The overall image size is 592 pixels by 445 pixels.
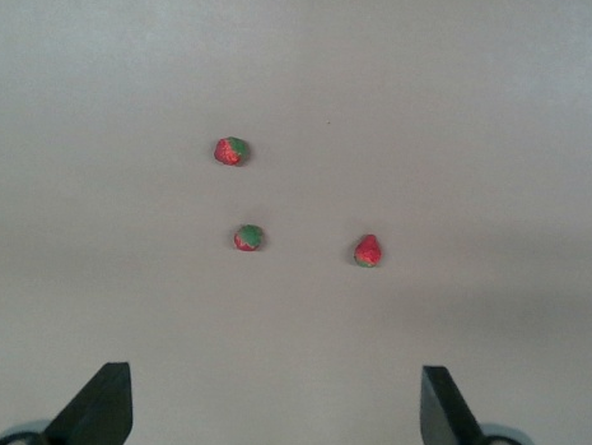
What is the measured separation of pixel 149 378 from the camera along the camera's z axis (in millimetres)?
679

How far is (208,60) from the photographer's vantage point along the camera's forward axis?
0.565 meters

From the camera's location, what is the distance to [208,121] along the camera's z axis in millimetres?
583

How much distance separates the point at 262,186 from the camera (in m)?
0.599

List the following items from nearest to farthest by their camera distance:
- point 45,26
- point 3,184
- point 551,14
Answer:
1. point 551,14
2. point 45,26
3. point 3,184

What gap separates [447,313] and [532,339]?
11.6cm

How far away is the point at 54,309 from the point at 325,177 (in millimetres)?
397

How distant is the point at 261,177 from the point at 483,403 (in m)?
0.415

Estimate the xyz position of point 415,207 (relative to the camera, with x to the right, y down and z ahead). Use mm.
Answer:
(145, -19, 590)

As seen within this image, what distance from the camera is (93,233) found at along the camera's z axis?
2.071 ft

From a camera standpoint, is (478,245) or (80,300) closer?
(478,245)

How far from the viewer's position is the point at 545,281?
1.974 ft

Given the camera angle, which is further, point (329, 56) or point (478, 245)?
point (478, 245)

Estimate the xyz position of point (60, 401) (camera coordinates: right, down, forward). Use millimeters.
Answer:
(-324, 245, 699)

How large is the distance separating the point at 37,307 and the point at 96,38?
35.6cm

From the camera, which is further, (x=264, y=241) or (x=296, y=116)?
(x=264, y=241)

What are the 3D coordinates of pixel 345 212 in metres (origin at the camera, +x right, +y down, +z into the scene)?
(0.061, -0.013, 0.599)

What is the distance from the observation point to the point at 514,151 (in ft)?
1.849

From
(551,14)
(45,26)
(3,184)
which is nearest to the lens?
(551,14)

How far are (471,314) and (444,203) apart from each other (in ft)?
0.490

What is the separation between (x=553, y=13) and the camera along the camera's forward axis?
0.522 metres

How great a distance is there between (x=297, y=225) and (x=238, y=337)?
171mm

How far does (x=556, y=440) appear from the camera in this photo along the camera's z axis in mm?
658
